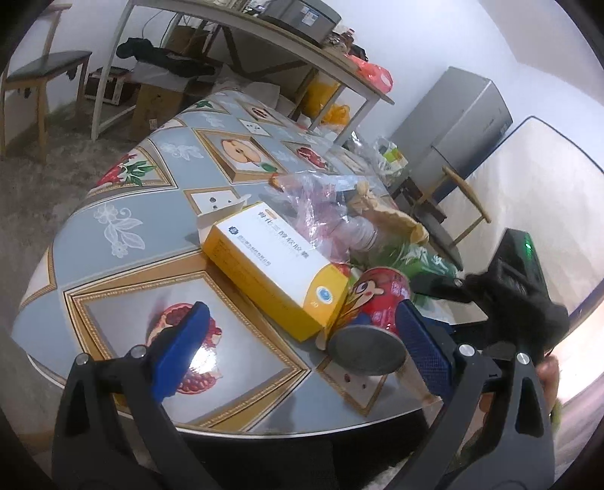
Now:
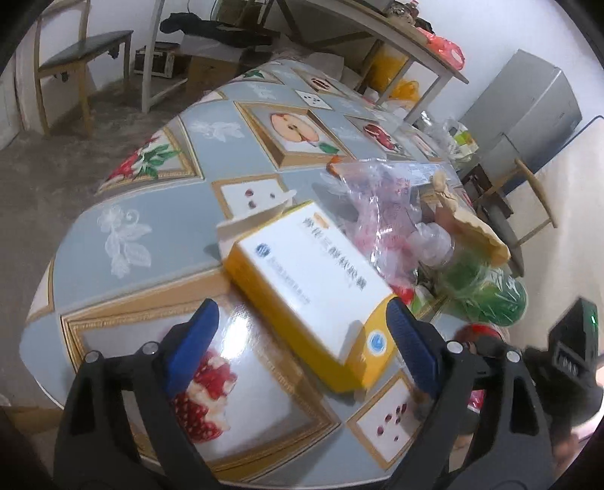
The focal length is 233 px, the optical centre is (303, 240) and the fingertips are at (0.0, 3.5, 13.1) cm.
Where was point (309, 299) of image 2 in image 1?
[269, 262]
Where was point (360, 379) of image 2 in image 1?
[318, 321]
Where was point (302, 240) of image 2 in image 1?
[259, 225]
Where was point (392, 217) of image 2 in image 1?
[324, 214]
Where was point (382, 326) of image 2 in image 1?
[327, 284]
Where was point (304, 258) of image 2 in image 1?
[262, 236]
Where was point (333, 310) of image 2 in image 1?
[288, 270]
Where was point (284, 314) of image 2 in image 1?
[252, 275]
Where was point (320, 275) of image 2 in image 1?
[275, 248]
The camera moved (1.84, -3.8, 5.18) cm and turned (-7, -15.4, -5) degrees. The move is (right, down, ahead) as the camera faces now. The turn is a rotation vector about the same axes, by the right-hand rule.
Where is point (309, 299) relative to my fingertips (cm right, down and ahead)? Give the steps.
In image 1: (269, 262)
Lens distortion: small
With the camera's turn undone = (269, 262) rotated by (7, 15.4, 5) degrees = (331, 233)
Parallax in y = 233 - 299 = -66 px
Pixels from centre = 233 - 240 = -7 px
Depth = (focal length * move down - pixels from centre * move ahead) / parallax = (233 * (-3.8) - (-7) * 5.18) / (-66) = (-885.4 - (-36.26)) / (-66) = -849.14 / (-66) = 12.9 cm
Right of the camera = (x - centre x) * depth / focal length = (309 - 303) * 12.9 / 233 = 0.3 cm
Down from the camera = (y - centre y) * depth / focal length = (299 - 240) * 12.9 / 233 = 3.3 cm
From the fingertips = (right, down, depth) - fingertips = (0.3, 3.3, 12.9) - (0.0, 3.5, 13.1) = (0.3, -0.2, -0.2) cm
Between the fingers? yes
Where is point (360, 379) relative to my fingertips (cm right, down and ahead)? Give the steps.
In image 1: (318, 321)
Lens distortion: too large to triangulate
Depth ~ 11.2 cm
Right of the camera ~ 3.2 cm
Down from the camera ~ 7.9 cm
From the fingertips = (right, down, depth) - fingertips = (3.2, 7.9, 11.2) - (0.0, 3.5, 13.1) = (3.2, 4.4, -1.9) cm
Between the fingers? no
